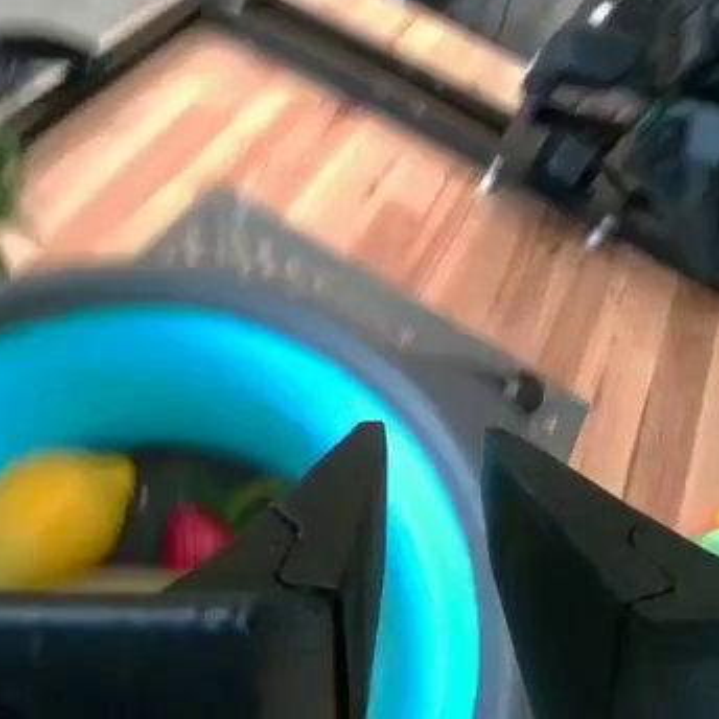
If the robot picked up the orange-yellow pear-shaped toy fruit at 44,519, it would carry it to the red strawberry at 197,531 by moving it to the right in the frame.
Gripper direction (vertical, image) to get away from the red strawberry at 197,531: up.
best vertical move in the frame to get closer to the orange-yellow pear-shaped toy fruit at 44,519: down
